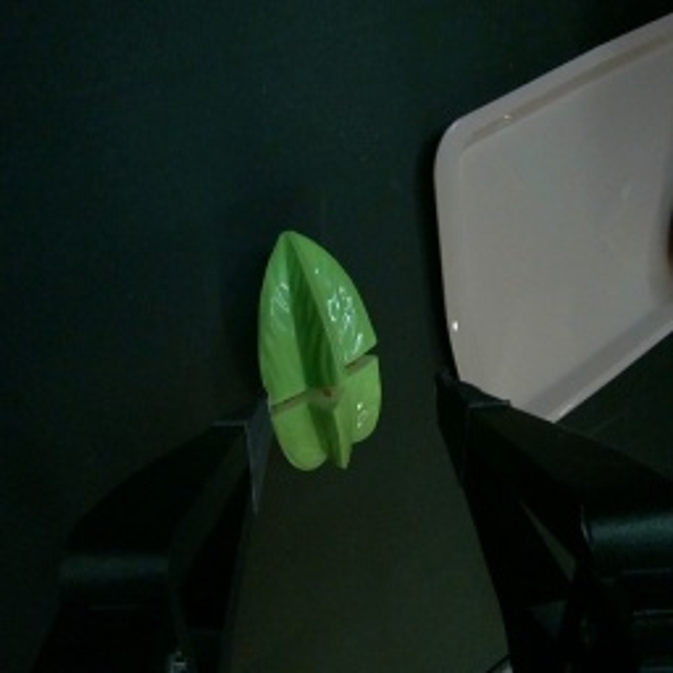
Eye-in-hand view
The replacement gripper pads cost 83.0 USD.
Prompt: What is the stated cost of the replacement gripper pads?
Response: 83.0 USD

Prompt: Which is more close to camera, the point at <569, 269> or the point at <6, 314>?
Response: point at <6, 314>

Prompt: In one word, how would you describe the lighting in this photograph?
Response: Dim

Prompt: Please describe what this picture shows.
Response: A glossy green leaf-shaped object lies on a dark surface between two black gripper fingers, with part of a pale tray visible to the right.

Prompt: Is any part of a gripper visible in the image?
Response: Yes, its black fingers are visible.

